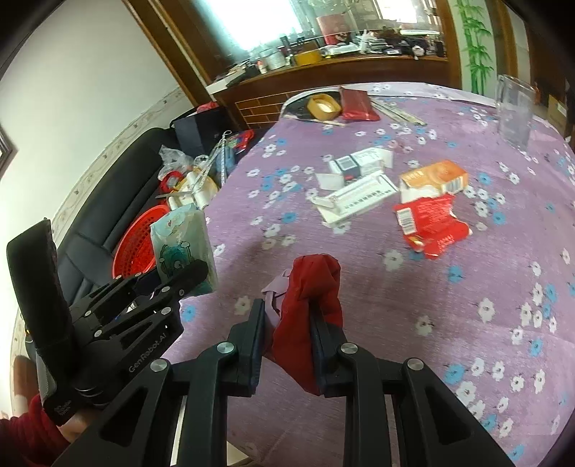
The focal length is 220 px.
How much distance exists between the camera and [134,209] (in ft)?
3.408

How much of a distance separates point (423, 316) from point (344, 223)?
0.156 metres

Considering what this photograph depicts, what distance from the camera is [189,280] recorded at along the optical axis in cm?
16.5

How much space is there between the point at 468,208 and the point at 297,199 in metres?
0.263

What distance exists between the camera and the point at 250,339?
0.085 metres

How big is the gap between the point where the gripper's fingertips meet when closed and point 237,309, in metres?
0.163

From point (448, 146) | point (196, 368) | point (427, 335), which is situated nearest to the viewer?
point (196, 368)

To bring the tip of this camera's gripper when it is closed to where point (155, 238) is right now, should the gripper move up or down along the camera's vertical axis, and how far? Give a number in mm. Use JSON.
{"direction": "up", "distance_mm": 45}

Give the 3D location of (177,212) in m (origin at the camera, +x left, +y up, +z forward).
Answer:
(0.091, 0.031, 0.171)

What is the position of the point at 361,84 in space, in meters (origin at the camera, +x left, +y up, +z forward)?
(-0.236, 0.498, 0.502)

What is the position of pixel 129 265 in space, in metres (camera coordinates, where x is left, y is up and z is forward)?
(0.382, -0.042, 0.448)

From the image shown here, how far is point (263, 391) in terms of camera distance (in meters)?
0.200

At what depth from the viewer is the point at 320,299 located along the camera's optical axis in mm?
107

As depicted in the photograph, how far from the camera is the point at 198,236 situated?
17.5cm

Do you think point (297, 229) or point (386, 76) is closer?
point (297, 229)

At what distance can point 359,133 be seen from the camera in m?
0.386

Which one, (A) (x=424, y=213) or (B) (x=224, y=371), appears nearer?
(B) (x=224, y=371)

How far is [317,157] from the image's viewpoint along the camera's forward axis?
38.6 centimetres

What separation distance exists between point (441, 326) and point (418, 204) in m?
0.144

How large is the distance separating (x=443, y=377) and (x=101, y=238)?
55.49 inches

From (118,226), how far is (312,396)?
4.174ft

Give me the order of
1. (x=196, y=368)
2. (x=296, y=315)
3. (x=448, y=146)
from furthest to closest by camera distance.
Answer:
(x=448, y=146) → (x=296, y=315) → (x=196, y=368)

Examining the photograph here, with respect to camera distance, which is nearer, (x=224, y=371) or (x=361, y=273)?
(x=224, y=371)

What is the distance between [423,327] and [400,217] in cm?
12.9

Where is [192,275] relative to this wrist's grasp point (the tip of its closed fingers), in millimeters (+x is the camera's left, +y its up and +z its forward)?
(77, 14, 42)

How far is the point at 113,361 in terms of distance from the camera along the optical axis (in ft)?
0.256

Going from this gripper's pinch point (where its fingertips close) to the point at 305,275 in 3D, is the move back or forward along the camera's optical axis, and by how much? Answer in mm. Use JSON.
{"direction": "back", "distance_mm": 21}
